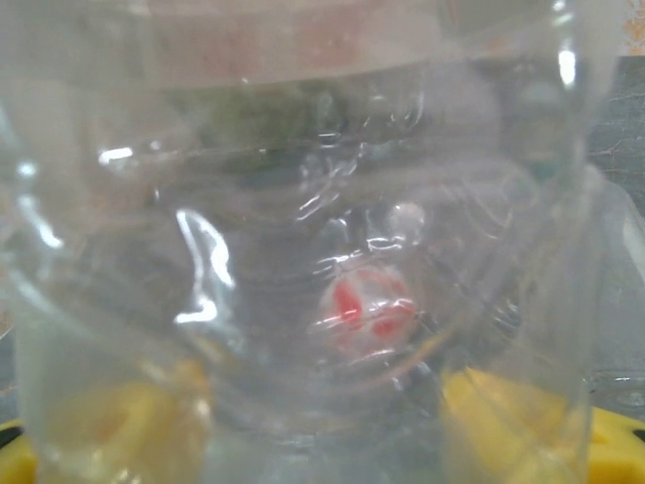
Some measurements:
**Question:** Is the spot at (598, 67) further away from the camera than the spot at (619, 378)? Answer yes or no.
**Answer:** yes

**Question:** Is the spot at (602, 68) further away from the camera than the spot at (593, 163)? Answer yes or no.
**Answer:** yes

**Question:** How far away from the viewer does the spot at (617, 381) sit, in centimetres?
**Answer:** 21.6

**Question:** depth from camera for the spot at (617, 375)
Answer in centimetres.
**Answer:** 21.7

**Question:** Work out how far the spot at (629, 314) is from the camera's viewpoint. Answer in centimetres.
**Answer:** 23.4

